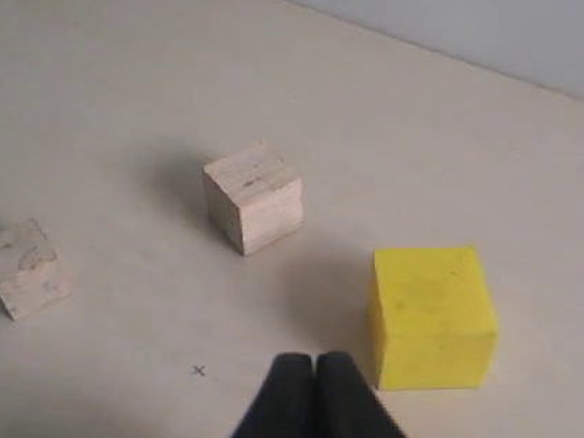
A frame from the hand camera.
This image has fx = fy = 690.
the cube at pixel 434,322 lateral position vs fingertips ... Right by 0.07 metres.
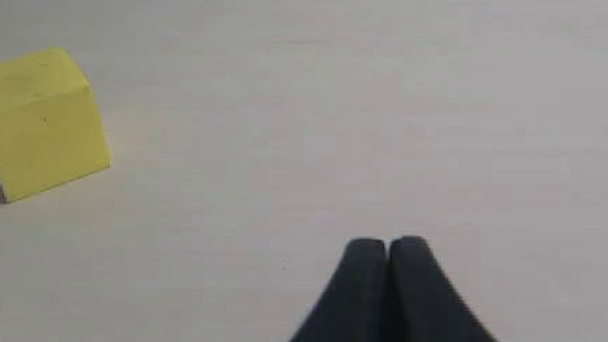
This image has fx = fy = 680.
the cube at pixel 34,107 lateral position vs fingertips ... Left by 0.19 metres.
